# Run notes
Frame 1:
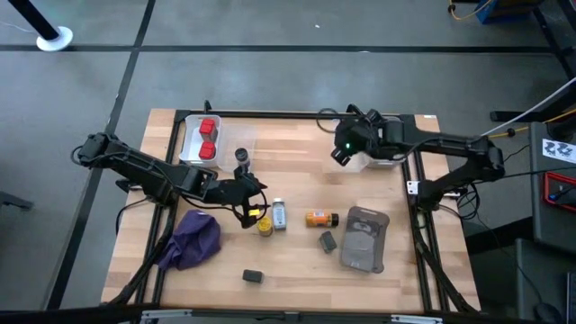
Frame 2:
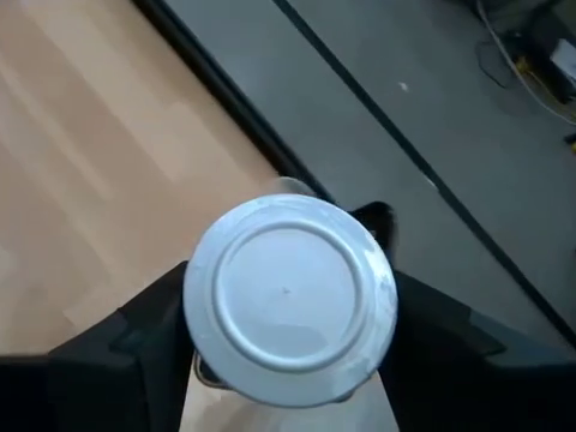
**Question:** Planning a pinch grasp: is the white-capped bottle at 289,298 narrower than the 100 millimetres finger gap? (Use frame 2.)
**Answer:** Yes

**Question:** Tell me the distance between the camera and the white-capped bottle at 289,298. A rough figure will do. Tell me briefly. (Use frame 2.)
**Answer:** About 83 millimetres from the camera.

